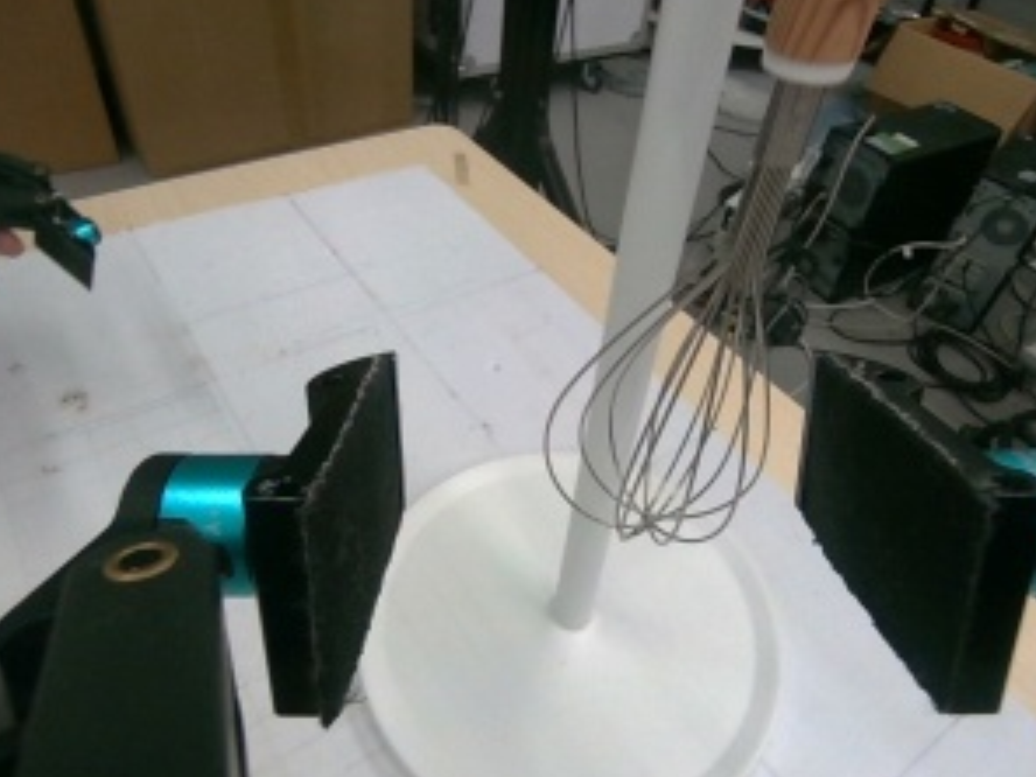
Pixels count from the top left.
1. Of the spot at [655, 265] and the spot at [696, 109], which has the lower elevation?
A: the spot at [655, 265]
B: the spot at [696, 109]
A
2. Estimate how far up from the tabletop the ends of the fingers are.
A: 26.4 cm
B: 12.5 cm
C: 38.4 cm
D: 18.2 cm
A
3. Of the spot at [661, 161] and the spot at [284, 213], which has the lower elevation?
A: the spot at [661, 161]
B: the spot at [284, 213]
B
